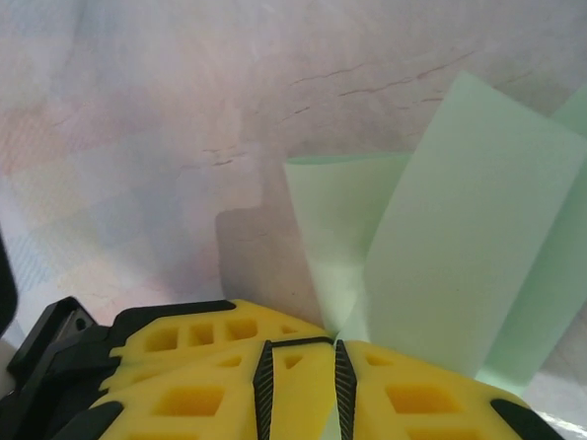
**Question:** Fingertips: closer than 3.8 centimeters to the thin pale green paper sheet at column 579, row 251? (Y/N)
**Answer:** N

